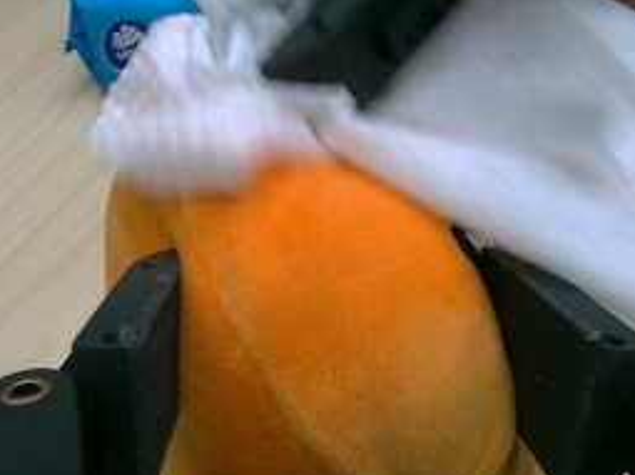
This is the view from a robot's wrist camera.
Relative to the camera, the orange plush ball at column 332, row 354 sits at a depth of 3.0 inches.
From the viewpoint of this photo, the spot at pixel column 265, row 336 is 3.0 inches away.
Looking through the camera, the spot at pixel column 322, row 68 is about 4.2 inches away.
